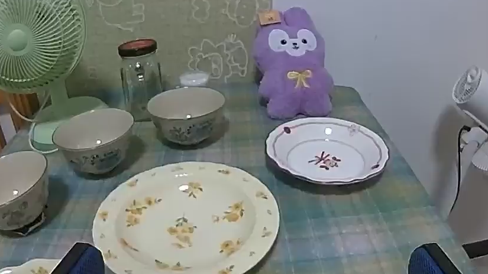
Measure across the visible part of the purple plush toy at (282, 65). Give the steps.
Physical size ≈ 12.2 cm
Edge pixels: (259, 69), (324, 59)
Size in the image = √((324 - 259)² + (69 - 59)²) = 66 px
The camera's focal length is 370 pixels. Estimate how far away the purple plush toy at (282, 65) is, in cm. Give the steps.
Depth = focal length × physical size / size in the image = 370 × 12.2 / 66 = 68.4 cm
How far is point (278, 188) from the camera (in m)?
0.486
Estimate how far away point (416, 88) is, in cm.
81.8
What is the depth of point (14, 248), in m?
0.371
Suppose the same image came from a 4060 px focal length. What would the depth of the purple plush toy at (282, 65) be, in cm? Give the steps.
Depth = focal length × physical size / size in the image = 4060 × 12.2 / 66 = 750.5 cm
